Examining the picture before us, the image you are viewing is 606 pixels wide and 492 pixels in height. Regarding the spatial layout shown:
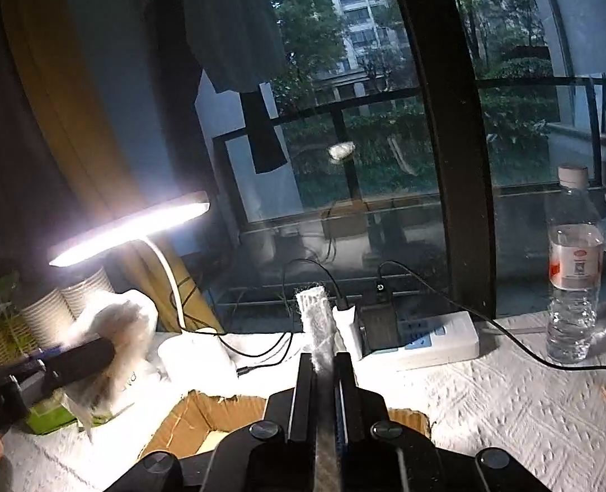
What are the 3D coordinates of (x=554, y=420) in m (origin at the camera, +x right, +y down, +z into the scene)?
(0.247, 0.169, 0.240)

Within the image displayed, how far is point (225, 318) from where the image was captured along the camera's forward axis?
60.8 cm

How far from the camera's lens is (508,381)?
1.032 feet

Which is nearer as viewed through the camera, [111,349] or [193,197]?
[111,349]

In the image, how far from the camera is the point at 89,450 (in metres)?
0.35

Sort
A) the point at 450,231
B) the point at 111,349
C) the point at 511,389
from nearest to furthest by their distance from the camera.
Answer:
the point at 111,349 → the point at 511,389 → the point at 450,231

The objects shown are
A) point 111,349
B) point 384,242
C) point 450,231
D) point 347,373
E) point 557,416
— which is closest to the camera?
point 347,373

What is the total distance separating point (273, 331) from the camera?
554mm

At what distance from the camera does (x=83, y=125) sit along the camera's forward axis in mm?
421

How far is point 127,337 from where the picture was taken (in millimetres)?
175

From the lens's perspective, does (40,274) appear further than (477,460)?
Yes

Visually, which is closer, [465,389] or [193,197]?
[193,197]

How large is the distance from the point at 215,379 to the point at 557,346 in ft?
1.47

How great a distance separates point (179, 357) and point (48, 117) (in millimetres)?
423

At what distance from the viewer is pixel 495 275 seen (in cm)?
45.3

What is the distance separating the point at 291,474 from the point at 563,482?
0.29 metres

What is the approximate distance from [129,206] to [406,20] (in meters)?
0.48

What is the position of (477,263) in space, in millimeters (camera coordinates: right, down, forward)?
(252, 23, 454)

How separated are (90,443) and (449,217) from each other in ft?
2.01

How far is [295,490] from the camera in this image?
0.07 meters

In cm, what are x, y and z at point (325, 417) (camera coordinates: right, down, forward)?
(0.7, 5.4, 9.9)

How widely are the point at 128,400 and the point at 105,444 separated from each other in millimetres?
80

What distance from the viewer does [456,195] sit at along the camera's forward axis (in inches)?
17.07
